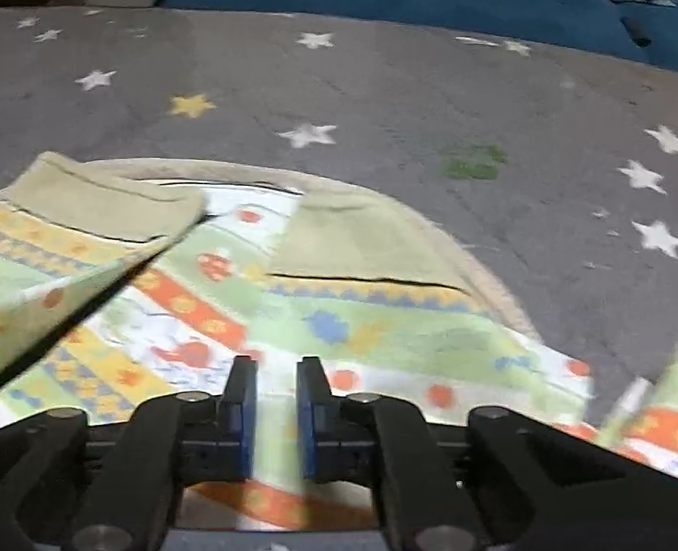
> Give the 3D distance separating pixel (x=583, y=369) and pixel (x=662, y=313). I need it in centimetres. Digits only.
5.3
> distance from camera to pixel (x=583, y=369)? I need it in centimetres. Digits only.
19.3
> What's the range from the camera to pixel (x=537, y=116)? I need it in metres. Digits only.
0.310
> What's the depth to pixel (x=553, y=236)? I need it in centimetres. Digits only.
24.4
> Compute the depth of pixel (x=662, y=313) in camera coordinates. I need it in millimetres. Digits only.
214
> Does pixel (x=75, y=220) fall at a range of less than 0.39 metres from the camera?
Yes
